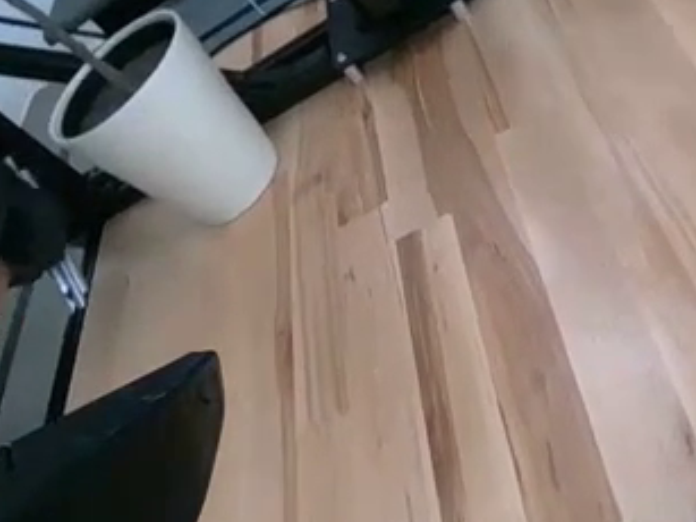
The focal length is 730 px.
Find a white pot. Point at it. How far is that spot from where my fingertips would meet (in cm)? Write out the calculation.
Where the fingertips would meet: pixel (505, 376), depth ≈ 10.9 cm
White pot: pixel (184, 146), depth ≈ 54.9 cm
Ahead = object depth - fingertip depth = 54.9 - 10.9 = 44.0 cm
Right of the fingertips ≈ -19.9 cm
Down from the fingertips ≈ -9.8 cm
Straight-line distance = sqrt(ahead^2 + right^2 + down^2) = sqrt(44.0^2 + (-19.9)^2 + (-9.8)^2) = 49.3 cm
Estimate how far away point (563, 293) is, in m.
0.41
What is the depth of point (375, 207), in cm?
53.2
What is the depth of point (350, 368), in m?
0.46
